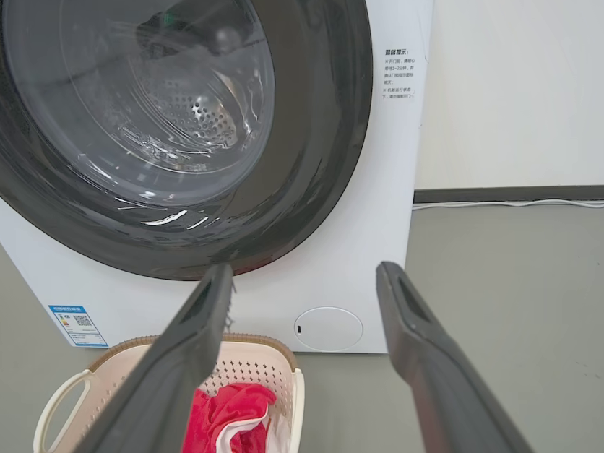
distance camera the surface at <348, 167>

402 millimeters.

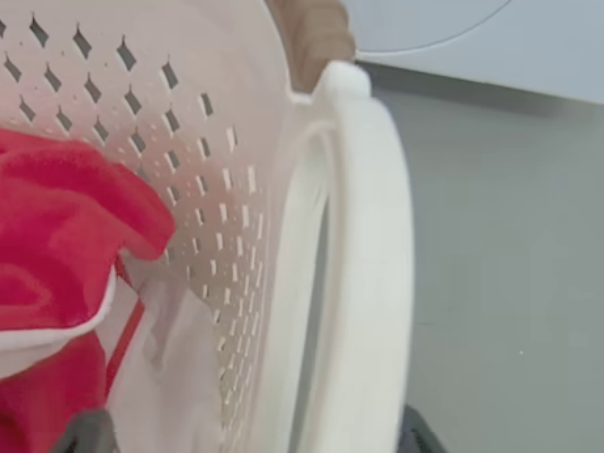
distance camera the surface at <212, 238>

191 millimeters.

